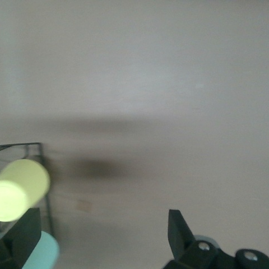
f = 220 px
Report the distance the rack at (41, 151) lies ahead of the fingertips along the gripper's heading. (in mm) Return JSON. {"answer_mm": 262}
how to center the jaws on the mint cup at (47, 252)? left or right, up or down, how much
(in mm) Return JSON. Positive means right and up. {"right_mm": -104, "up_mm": -146}
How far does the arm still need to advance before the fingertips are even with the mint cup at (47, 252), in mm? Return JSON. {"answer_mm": 162}
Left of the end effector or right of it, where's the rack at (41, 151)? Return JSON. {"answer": "left"}
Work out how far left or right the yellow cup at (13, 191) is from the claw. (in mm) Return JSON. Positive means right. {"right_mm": -129}
